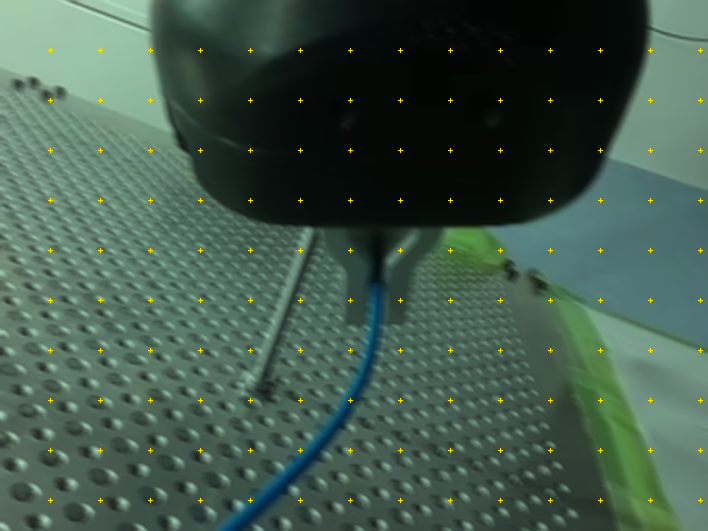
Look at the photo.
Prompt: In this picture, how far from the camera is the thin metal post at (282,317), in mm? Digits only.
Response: 327

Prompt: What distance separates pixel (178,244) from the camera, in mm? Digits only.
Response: 464

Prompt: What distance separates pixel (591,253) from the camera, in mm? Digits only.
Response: 885

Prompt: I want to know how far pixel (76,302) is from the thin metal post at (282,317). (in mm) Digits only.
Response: 114

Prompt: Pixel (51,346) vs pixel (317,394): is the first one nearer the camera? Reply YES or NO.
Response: YES

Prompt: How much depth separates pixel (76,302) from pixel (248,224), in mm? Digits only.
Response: 196

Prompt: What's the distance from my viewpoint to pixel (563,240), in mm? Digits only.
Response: 895

